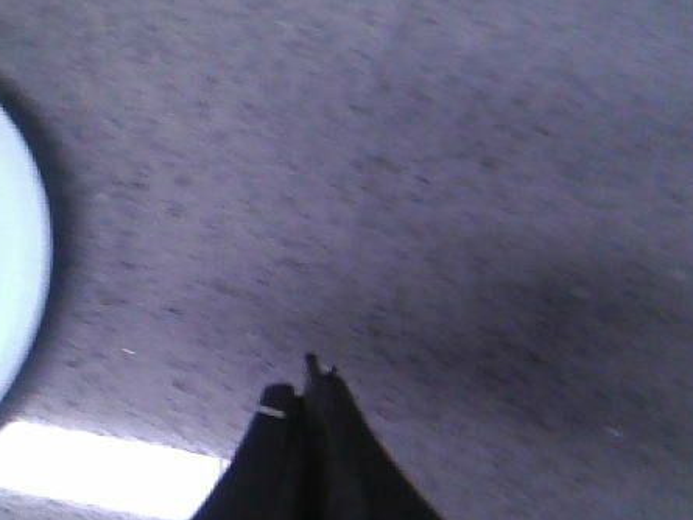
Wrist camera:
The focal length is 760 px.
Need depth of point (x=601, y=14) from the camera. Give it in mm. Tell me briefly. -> Somewhere near 317 mm.
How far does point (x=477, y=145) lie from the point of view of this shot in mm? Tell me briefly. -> Maybe 309 mm.
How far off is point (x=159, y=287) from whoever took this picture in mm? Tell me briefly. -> Somewhere near 297 mm.
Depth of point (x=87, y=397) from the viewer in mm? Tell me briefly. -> Roughly 291 mm.
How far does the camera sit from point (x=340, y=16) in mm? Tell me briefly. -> It's 311 mm away.
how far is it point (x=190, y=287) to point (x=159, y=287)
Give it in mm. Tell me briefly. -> Estimated: 12 mm.
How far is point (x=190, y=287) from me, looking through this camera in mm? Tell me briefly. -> The depth is 297 mm.
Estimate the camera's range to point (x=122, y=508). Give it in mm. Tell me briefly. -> I'd say 288 mm.
